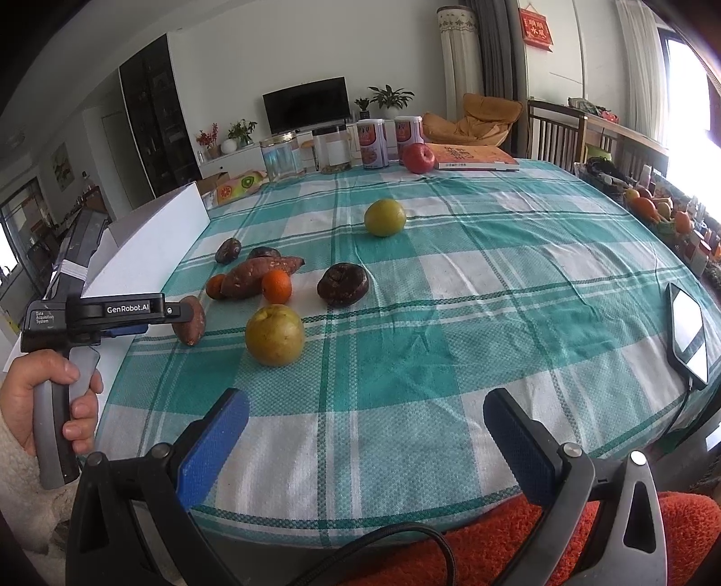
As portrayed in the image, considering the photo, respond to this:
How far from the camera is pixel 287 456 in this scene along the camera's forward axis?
0.531 feet

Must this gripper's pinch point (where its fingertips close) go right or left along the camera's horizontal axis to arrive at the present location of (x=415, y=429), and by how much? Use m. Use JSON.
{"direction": "right", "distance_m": 0.032}

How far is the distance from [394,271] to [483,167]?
1.395 ft

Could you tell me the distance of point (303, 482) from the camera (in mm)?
149

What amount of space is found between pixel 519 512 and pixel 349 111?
3108 mm

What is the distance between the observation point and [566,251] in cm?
28.4

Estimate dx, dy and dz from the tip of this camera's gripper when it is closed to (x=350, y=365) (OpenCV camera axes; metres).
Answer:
(-0.012, 0.006, 0.082)

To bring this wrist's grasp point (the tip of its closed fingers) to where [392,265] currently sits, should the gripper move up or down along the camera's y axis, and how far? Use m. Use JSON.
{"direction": "up", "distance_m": 0.085}

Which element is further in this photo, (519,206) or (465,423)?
(519,206)

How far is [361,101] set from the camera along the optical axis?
2227 millimetres

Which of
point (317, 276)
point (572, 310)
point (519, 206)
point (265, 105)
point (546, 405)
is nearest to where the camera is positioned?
point (546, 405)

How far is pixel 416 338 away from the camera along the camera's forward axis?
0.734ft

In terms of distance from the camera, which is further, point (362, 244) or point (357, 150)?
point (357, 150)

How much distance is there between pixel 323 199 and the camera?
47.6cm

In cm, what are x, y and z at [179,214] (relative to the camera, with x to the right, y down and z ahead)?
(-33.1, -17.1, 39.1)

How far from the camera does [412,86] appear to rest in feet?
7.008

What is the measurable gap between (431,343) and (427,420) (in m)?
0.067

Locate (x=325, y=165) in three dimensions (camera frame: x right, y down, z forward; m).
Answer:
(-0.095, -0.349, 0.599)

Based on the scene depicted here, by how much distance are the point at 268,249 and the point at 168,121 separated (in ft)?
11.089

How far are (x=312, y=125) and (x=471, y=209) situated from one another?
2.769 meters

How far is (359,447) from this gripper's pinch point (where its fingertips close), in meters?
0.062

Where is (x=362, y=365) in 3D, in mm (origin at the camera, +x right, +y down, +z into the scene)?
(-2, 42, 210)

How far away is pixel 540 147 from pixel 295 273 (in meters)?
2.437

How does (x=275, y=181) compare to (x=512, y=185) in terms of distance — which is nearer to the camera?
(x=512, y=185)

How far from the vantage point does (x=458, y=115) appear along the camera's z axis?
2111 mm

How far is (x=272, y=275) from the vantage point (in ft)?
0.862

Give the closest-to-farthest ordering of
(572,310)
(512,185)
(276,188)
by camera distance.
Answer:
(572,310)
(512,185)
(276,188)
